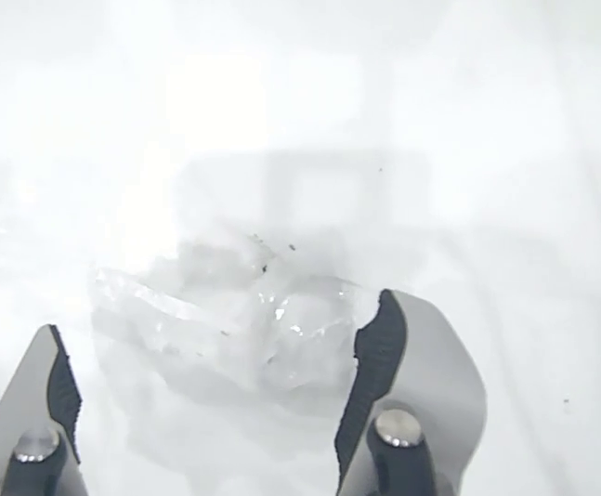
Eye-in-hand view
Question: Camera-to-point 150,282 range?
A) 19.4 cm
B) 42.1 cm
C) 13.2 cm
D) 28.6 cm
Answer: C)

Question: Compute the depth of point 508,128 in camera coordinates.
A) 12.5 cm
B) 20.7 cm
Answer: A)

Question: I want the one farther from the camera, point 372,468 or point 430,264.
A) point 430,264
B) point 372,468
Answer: A)

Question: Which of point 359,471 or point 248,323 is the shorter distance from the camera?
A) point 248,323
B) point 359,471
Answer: B)

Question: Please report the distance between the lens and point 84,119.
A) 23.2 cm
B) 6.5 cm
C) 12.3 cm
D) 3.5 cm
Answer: C)

